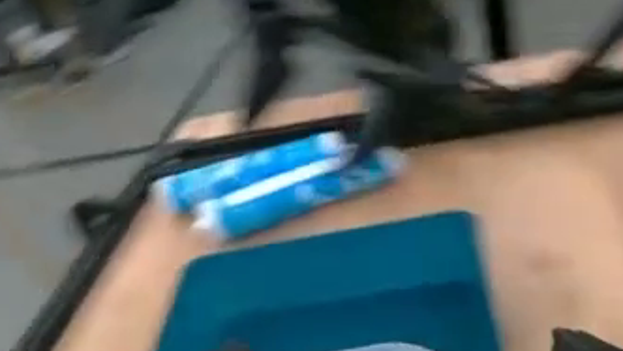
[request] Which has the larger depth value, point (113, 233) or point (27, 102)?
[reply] Point (27, 102) sits farther back.
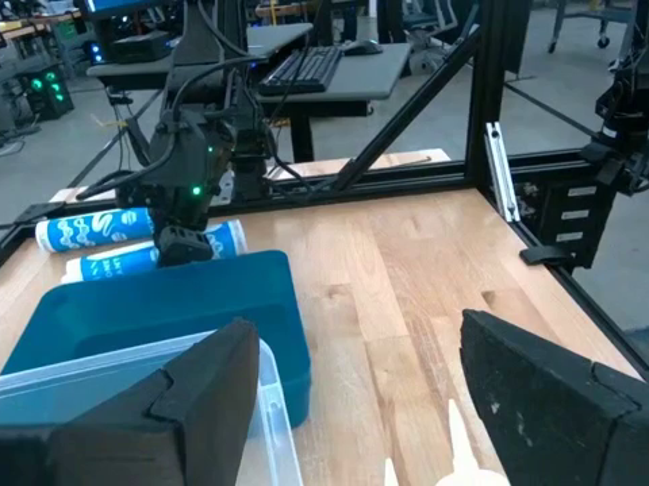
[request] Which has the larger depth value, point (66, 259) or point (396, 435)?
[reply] Point (66, 259) sits farther back.
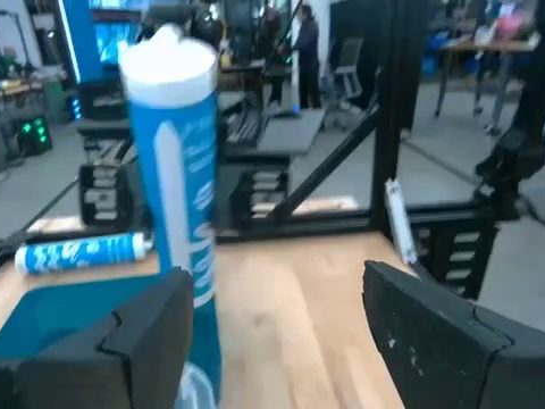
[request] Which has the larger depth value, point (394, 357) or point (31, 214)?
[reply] Point (31, 214) sits farther back.
